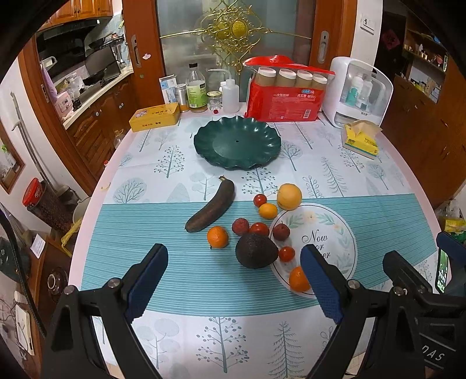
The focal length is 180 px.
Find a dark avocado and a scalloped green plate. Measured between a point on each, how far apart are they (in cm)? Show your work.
Dark avocado: at (256, 251), depth ≈ 26.0 cm
Scalloped green plate: at (204, 140), depth ≈ 48.3 cm
Difference across the image ≈ 26.8 cm
Depth difference = 48.3 − 26.0 = 22.3 cm
Total distance = √(difference across the image² + depth difference²) = √(26.8² + 22.3²) = 34.9 cm
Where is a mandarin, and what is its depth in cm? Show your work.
Position in the image: (218, 237)
Edge pixels: (206, 237), (228, 237)
Apparent span = 228 − 206 = 22 px
Physical span ≈ 3.7 cm
Depth = focal length × physical span ÷ apparent span = 180 × 3.7 ÷ 22 = 30.3 cm
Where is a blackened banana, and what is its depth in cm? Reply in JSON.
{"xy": [211, 207], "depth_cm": 32.9}
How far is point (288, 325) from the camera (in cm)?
22.7
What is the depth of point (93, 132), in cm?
106.6
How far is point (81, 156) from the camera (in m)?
0.943
